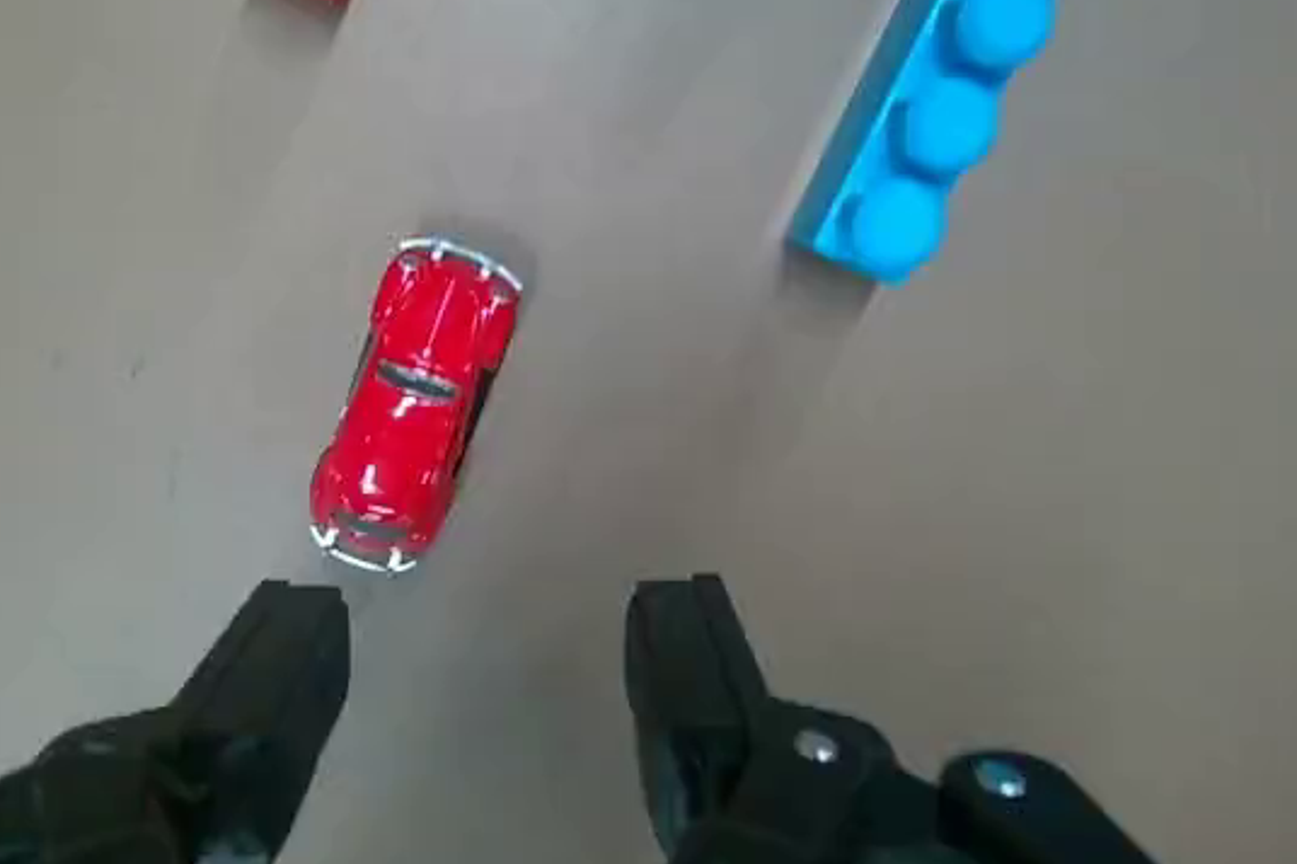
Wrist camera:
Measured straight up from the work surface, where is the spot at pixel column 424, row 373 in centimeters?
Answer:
3.8 cm
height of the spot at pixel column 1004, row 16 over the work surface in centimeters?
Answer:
6.5 cm
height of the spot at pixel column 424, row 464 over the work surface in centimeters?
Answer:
3.7 cm
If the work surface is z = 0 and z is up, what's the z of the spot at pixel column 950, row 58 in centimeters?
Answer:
5.5 cm
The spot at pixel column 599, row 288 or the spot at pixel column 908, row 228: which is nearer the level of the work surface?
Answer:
The spot at pixel column 599, row 288
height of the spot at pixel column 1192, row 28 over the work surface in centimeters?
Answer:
0.0 cm
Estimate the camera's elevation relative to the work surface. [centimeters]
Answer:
32.7 cm
